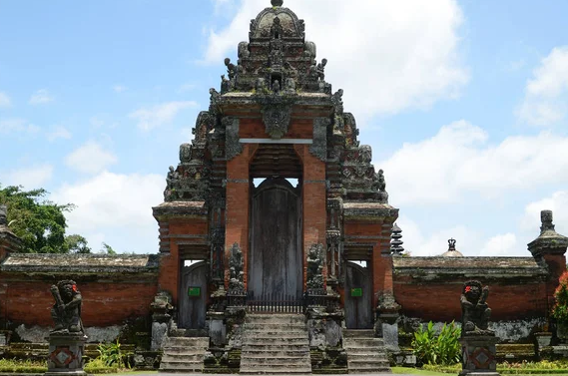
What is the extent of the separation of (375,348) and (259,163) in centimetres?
737

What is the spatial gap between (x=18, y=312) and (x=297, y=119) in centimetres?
1098

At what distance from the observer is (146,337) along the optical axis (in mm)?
21214

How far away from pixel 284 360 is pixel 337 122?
941cm

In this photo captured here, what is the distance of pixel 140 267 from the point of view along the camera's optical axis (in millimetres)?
21851

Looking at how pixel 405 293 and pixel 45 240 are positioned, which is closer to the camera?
pixel 405 293

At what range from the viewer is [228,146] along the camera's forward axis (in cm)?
2117

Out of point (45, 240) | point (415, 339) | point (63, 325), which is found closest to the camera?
point (63, 325)

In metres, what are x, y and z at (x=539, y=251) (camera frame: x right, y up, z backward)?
(8.60, -2.15, -22.56)

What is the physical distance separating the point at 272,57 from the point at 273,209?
521 centimetres

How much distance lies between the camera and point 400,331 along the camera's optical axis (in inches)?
847

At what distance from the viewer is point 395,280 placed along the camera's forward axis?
2216cm

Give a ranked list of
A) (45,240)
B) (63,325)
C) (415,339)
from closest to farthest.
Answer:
1. (63,325)
2. (415,339)
3. (45,240)

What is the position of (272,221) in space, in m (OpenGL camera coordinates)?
(-0.41, -1.17, -23.17)

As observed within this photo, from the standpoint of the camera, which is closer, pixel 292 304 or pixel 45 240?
pixel 292 304

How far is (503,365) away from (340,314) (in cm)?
510

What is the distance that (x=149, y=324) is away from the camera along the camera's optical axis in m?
21.5

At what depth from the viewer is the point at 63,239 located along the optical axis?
139 feet

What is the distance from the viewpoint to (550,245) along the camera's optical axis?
22231 millimetres

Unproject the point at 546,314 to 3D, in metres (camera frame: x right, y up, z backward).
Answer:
(8.57, -4.14, -21.91)

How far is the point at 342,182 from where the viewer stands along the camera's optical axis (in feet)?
75.1

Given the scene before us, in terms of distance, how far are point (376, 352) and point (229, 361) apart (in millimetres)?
4606
